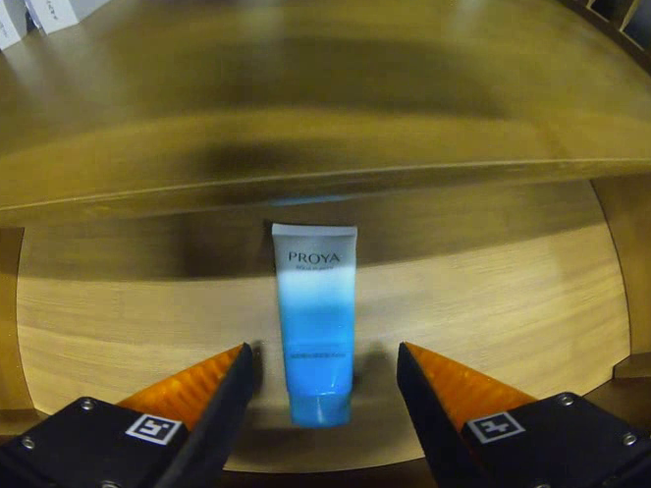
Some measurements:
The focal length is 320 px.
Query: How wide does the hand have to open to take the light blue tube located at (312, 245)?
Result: The real-world width of the light blue tube located at (312, 245) is close to 36 millimetres.
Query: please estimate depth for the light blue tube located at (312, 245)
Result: Along the camera's viewing axis, the light blue tube located at (312, 245) is 168 millimetres out.
